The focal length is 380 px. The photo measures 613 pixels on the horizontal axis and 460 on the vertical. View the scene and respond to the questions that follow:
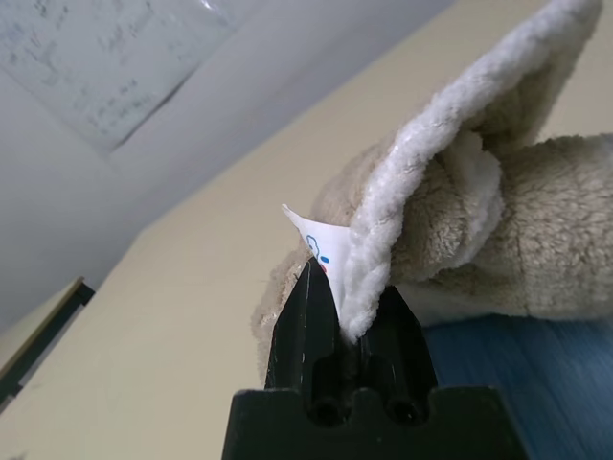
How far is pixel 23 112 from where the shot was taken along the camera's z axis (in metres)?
1.313

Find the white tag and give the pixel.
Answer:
[311, 241]

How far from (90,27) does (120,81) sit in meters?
0.164

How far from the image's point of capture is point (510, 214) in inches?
4.09

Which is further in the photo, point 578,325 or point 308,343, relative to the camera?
point 578,325

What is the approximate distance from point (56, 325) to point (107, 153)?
2.049 feet

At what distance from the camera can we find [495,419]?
61mm

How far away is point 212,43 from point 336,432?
3.945 ft

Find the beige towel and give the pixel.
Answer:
[498,248]

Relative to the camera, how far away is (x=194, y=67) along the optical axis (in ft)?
3.741

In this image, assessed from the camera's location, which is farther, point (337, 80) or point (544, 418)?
point (337, 80)

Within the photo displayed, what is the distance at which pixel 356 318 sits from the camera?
8.5 centimetres

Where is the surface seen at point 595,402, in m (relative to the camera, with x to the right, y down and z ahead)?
(0.119, 0.071, 0.149)

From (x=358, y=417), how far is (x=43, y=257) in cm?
216.8

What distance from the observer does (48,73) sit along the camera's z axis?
1.208m

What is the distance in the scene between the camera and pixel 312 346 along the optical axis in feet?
0.264

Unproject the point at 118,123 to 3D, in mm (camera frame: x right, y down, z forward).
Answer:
(-635, -363, 1296)

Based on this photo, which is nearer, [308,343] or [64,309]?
[308,343]

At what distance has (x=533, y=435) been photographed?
0.154 meters
